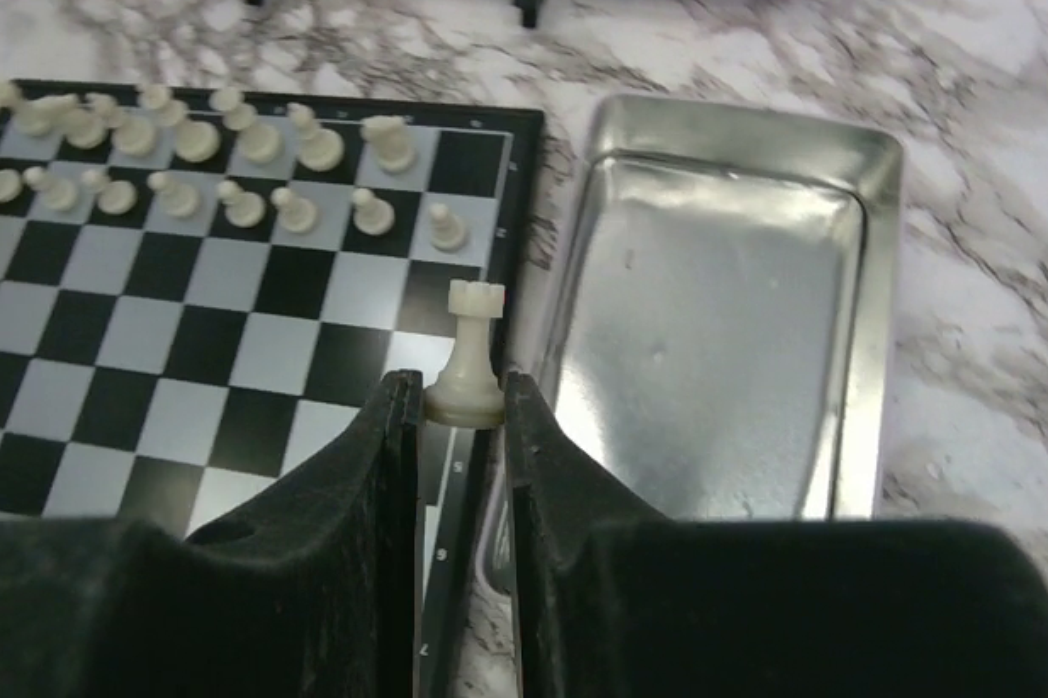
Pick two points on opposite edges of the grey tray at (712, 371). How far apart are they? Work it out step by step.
Real span ≈ 13.1 cm
Edges: (551, 297), (889, 329)
Apparent span = √((889 - 551)² + (329 - 297)²) = 340 px
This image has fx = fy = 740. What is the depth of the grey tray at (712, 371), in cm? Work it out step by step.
Depth = focal length × real span / apparent span = 740 × 13.1 / 340 = 28.5 cm
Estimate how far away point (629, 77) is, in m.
0.347
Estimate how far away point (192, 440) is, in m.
0.294
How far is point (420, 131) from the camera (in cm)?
33.1
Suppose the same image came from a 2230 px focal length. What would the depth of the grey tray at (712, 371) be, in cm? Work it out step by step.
Depth = focal length × real span / apparent span = 2230 × 13.1 / 340 = 85.9 cm
